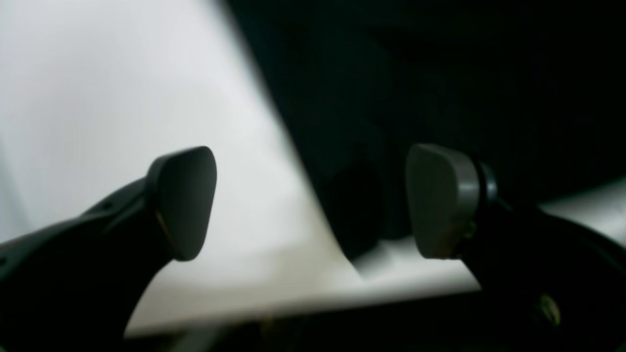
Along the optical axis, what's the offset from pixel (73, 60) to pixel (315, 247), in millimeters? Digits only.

-44

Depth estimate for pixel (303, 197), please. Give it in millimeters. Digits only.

169

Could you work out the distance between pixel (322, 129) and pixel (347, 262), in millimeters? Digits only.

84

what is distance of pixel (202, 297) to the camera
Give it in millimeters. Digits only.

227

